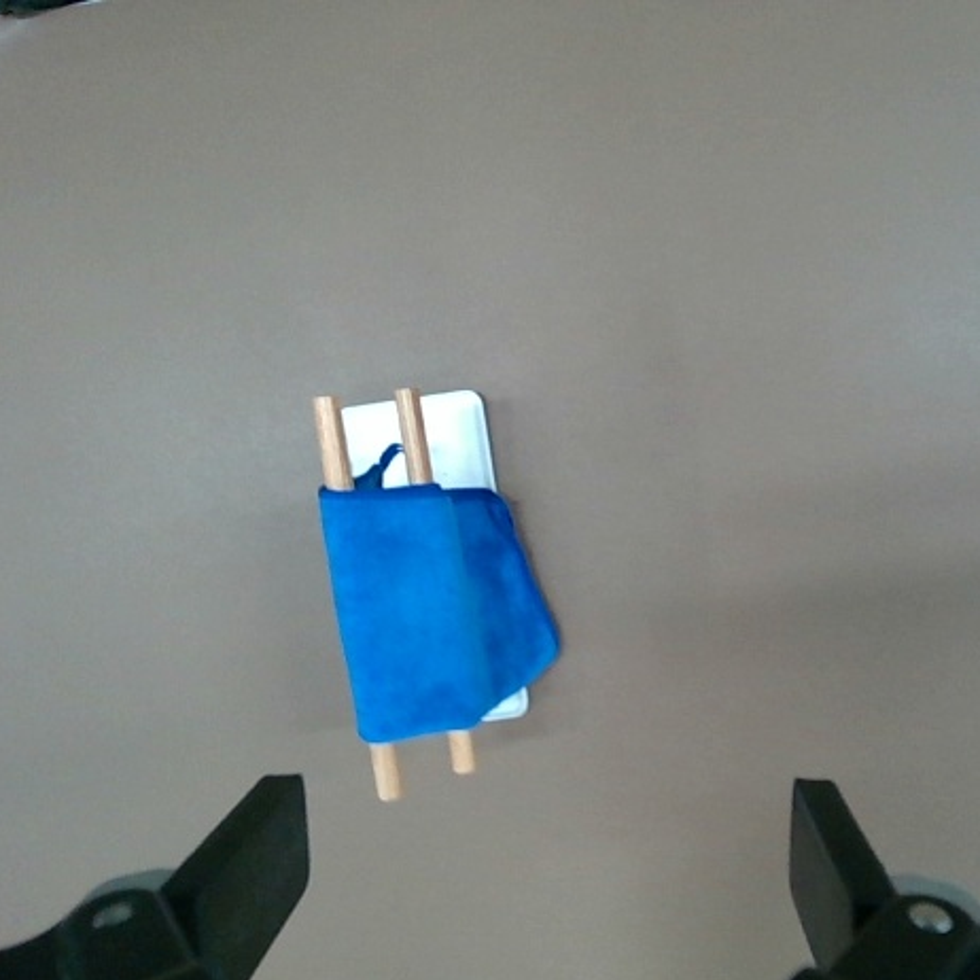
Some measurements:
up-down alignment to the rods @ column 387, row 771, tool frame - 12.6 centimeters down
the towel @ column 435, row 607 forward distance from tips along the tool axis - 32.8 centimeters
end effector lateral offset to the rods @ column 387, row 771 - 12.4 centimeters left
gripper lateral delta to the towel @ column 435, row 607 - 8.9 centimeters left
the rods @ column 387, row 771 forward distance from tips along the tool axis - 33.8 centimeters
